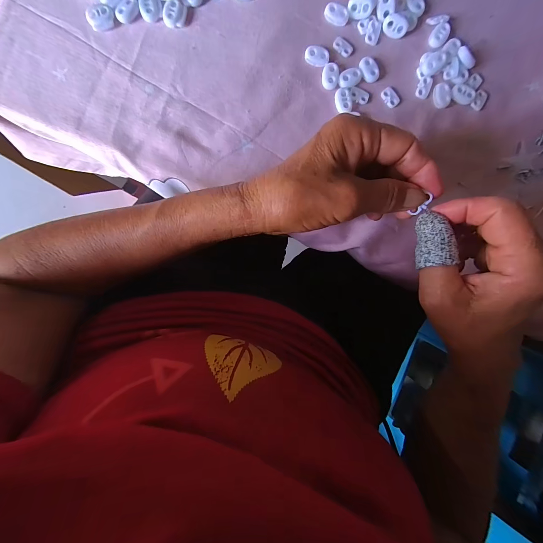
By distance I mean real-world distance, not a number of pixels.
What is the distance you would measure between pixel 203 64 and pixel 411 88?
0.195 m

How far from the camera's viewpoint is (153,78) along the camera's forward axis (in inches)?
9.11

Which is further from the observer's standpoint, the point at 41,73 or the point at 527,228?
the point at 41,73

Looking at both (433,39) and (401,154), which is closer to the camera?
(401,154)

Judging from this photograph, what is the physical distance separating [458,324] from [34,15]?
0.424 metres

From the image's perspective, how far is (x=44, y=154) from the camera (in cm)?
30.5

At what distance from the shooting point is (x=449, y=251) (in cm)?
17.0

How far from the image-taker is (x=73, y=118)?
0.229m

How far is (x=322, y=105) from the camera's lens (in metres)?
0.239

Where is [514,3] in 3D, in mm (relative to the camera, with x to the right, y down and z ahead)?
(233, -257, 246)

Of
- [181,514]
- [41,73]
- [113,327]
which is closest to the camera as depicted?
[181,514]

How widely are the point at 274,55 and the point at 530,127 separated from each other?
25.8 centimetres

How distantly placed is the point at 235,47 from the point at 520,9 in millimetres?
276

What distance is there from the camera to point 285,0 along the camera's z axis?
0.233m

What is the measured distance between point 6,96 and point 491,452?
0.532m

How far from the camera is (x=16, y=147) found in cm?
28.9

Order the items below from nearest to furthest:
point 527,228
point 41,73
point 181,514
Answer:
point 181,514, point 527,228, point 41,73

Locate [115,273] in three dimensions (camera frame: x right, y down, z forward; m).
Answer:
(-0.121, 0.002, 0.199)

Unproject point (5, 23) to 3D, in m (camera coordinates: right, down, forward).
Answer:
(-0.228, -0.213, 0.220)

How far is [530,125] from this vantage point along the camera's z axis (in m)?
0.251

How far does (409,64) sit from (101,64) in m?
0.283

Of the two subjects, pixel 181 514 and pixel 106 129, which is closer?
pixel 181 514

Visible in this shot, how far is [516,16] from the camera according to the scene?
0.810 feet
